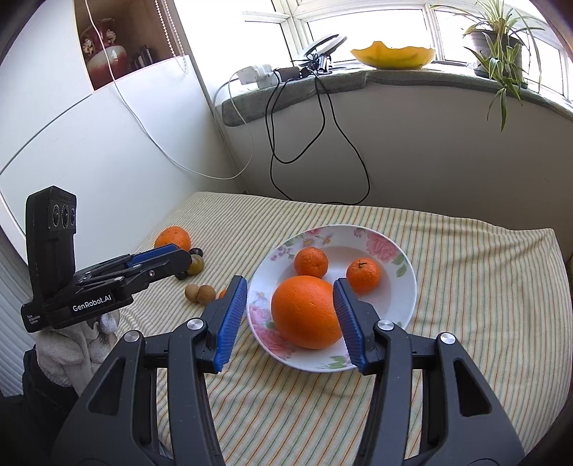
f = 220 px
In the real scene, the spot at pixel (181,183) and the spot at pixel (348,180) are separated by 0.446 m, point to point.
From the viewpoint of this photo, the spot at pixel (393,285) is 0.203 m away.
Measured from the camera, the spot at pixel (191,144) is 0.555 m away.
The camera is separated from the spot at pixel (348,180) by 0.530 m.
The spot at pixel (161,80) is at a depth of 0.420 m.
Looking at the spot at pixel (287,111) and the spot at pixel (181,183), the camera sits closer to the spot at pixel (287,111).
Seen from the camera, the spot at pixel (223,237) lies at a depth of 0.382 m.
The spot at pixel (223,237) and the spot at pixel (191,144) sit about 0.344 m from each other.
